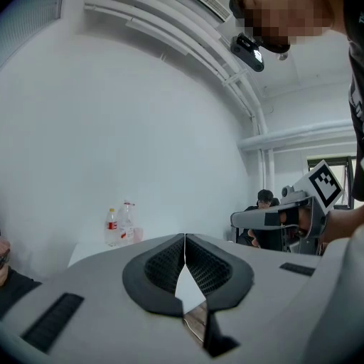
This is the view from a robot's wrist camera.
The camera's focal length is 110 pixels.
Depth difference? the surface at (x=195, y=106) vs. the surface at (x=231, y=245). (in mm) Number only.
1088
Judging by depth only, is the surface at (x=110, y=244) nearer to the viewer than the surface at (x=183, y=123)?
yes
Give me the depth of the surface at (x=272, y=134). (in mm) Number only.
1317
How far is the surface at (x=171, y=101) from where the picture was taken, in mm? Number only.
946
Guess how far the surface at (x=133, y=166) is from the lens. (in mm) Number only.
723
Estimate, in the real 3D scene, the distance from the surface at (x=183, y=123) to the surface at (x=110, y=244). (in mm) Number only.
1212
